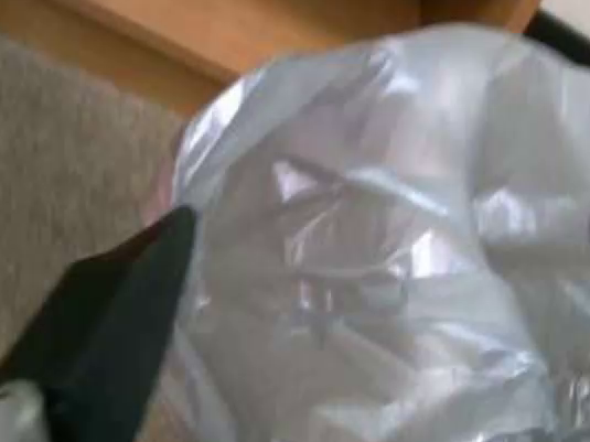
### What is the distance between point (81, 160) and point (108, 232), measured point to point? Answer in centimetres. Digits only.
5

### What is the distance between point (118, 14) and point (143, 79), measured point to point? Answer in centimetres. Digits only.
5

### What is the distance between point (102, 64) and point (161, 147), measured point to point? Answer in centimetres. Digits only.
7

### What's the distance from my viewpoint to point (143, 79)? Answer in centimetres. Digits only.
44

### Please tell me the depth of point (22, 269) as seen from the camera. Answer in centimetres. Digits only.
37

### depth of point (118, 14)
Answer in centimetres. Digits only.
40

